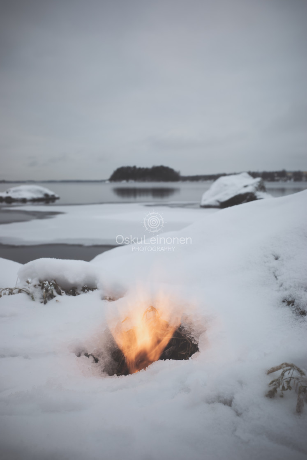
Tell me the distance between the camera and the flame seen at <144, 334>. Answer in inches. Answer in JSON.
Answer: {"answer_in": 31.7}
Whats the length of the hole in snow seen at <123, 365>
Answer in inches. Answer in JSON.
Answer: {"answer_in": 14.1}
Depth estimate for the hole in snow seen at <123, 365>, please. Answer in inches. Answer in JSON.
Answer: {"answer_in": 30.6}
